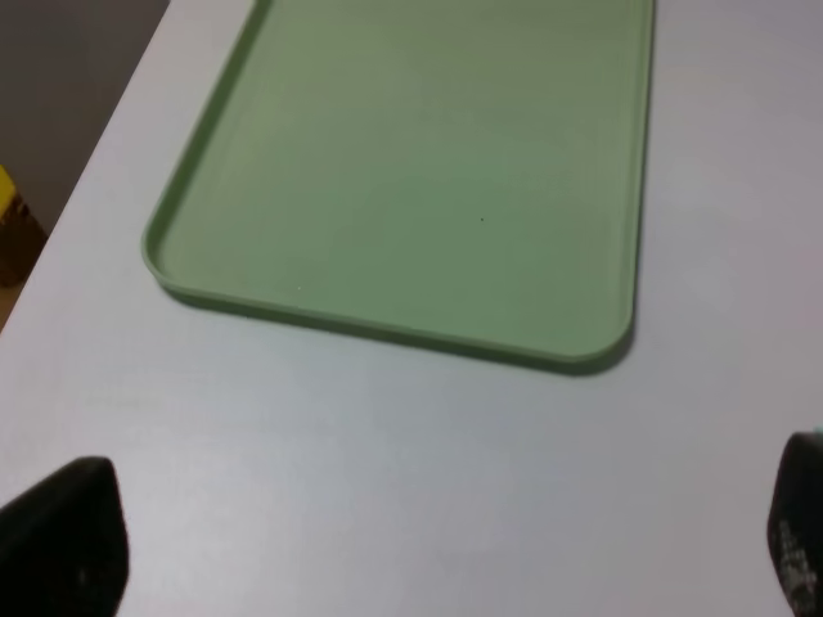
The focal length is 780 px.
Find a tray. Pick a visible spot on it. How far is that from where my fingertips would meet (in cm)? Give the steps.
Where the fingertips would meet: at (439, 503), depth: about 12.4 cm
Tray: at (425, 179), depth: about 44.1 cm
Forward = object depth - fingertip depth = 44.1 - 12.4 = 31.7 cm
Right of the fingertips: about 0.1 cm
Down from the fingertips: about -10.6 cm
Total distance = sqrt(forward^2 + right^2 + down^2) = sqrt(31.7^2 + 0.1^2 + (-10.6)^2) = 33.4 cm
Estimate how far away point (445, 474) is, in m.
0.348
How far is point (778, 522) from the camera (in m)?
0.095
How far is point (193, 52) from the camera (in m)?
0.500
